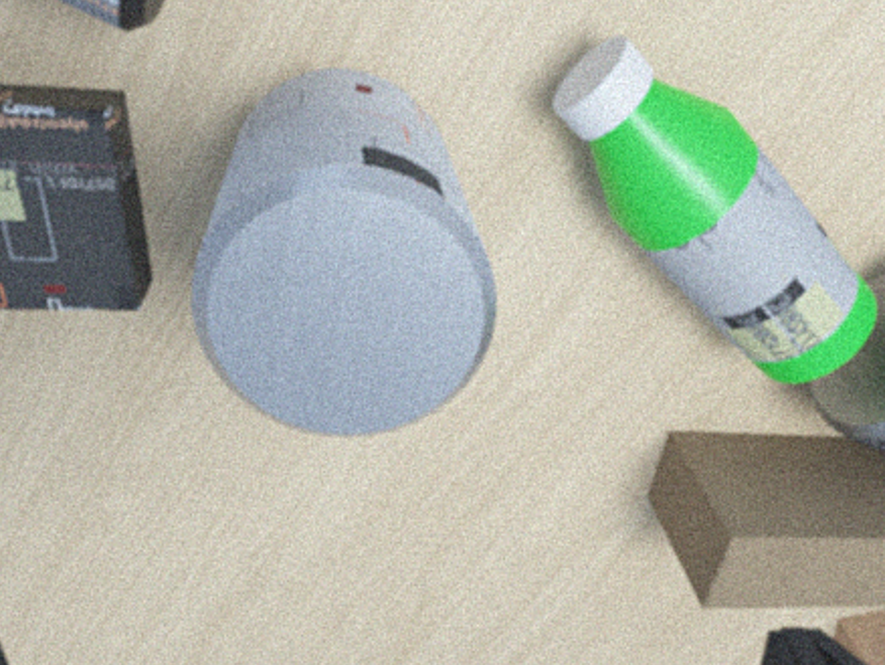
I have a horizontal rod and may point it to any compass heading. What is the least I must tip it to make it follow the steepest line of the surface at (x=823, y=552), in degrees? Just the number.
0

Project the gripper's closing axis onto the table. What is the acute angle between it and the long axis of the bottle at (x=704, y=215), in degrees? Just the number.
45

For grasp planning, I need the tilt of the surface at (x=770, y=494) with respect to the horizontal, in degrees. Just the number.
90

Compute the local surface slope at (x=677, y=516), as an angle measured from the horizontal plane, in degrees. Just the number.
90

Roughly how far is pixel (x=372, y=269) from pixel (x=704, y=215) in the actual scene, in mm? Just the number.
123

